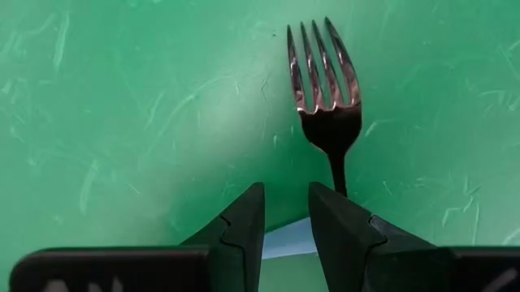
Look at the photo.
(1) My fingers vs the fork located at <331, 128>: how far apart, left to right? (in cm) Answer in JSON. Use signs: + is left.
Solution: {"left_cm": -1.8}
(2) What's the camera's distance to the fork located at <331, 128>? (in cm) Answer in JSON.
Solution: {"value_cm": 10.7}
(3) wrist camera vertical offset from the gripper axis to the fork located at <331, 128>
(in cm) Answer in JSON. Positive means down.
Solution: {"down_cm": -2.6}
